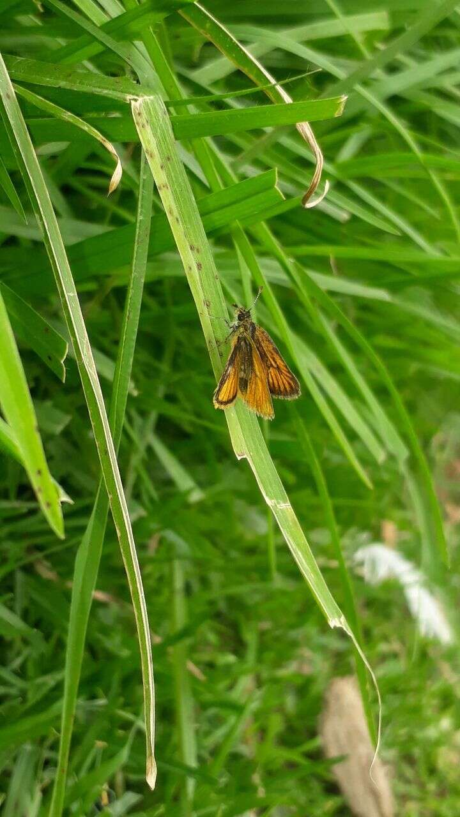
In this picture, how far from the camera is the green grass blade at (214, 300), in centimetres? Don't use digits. twelve centimetres
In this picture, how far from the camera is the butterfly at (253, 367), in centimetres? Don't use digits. fourteen centimetres
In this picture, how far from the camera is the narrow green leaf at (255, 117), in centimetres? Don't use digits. twelve centimetres
